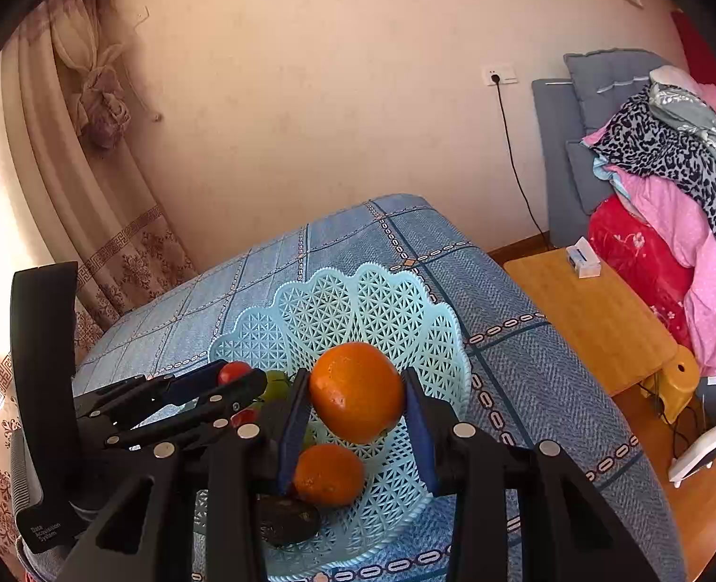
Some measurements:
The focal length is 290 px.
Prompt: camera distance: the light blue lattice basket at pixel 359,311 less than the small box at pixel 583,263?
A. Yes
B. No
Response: A

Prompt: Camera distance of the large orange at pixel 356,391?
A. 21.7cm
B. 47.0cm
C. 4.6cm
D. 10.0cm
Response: D

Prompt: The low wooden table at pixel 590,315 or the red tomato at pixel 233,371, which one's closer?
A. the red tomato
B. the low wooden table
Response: A

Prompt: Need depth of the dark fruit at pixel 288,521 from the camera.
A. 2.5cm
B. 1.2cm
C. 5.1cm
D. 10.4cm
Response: D

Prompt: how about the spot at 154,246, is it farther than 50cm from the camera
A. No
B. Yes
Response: B

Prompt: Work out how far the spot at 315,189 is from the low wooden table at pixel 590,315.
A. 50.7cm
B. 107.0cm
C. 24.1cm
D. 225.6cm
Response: B

